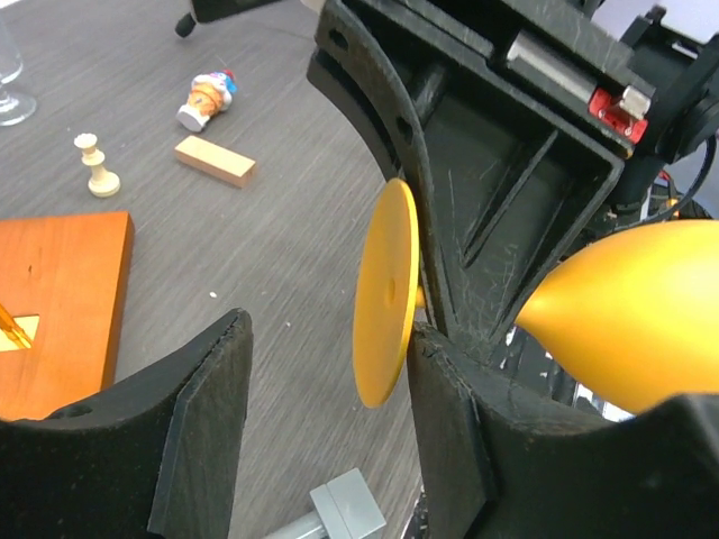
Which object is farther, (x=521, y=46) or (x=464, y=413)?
(x=521, y=46)

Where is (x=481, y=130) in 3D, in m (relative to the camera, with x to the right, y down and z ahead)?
(0.039, -0.044, 0.155)

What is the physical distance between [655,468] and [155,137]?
1.663 feet

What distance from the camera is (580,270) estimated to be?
0.168m

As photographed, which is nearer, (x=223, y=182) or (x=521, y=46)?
(x=521, y=46)

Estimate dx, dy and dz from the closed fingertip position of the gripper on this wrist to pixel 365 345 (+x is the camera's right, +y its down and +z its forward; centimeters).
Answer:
(1.1, 0.7, 1.5)

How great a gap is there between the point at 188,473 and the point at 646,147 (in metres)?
0.406

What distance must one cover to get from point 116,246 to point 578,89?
32.6cm

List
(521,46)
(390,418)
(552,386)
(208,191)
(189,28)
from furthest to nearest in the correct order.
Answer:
(189,28) → (208,191) → (552,386) → (390,418) → (521,46)

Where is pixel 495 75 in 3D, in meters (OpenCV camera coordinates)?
(0.039, -0.056, 0.140)

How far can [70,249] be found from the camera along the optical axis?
350mm

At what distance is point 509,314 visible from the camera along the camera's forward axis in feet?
0.515

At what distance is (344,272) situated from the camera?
384 mm

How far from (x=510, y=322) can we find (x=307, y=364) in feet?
0.652

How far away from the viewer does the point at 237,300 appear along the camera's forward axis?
35.9 cm

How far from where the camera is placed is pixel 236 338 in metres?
0.117

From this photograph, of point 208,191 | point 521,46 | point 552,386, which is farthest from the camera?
point 208,191

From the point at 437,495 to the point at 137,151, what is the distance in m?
0.455

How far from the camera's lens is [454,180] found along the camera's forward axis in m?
0.154

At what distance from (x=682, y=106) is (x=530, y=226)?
25.8 centimetres

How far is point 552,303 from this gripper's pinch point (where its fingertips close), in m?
0.076

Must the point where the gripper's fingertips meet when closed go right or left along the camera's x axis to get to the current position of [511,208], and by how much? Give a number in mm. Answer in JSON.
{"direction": "right", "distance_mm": 58}

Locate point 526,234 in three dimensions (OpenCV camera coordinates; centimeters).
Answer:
(5.4, -1.1, 15.9)

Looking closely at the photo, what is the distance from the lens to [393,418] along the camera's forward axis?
1.023 feet

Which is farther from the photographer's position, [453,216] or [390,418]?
[390,418]

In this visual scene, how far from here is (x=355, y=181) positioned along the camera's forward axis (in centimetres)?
45.2

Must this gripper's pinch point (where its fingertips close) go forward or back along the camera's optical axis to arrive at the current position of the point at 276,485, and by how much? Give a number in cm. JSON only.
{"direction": "forward", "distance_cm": 13.2}
